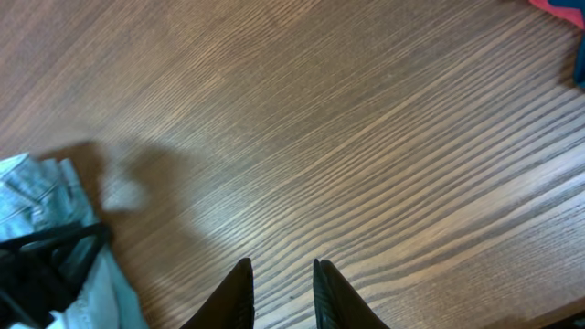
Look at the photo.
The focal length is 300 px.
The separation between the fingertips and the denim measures 37.5 centimetres.
